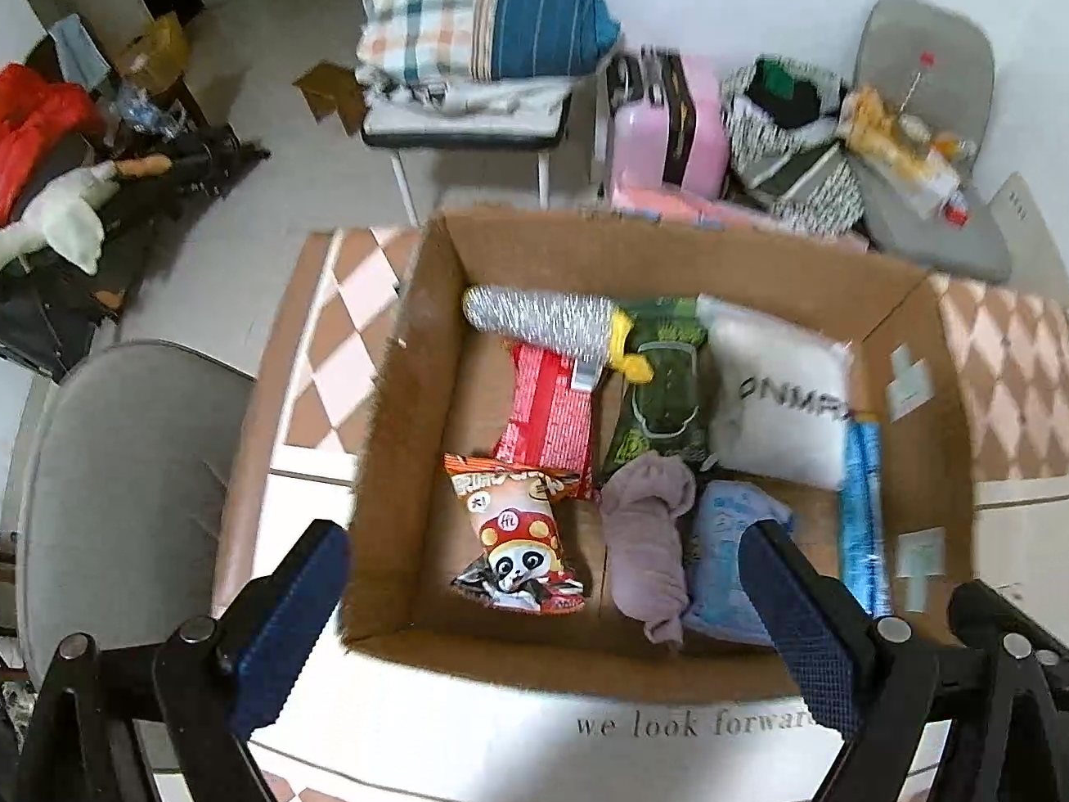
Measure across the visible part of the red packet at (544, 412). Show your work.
Physical span ≈ 4.7 cm
Endpoints: (512, 407), (591, 421)
Apparent span = √((591 - 512)² + (421 - 407)²) = 80 px
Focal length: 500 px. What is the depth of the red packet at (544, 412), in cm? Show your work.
Depth = focal length · physical span / apparent span = 500 · 4.7 / 80 = 29.4 cm
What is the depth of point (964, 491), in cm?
20.1
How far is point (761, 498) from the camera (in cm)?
27.4
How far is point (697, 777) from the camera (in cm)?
23.7
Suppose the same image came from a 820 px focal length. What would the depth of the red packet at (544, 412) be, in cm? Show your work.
Depth = focal length · physical span / apparent span = 820 · 4.7 / 80 = 48.2 cm
